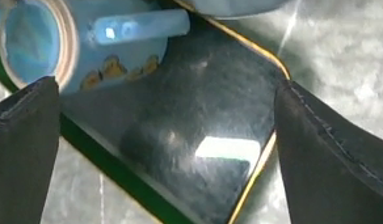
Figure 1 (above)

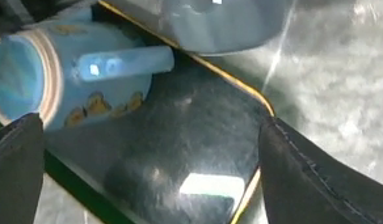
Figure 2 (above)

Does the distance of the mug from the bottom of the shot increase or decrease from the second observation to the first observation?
increase
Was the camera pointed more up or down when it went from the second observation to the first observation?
down
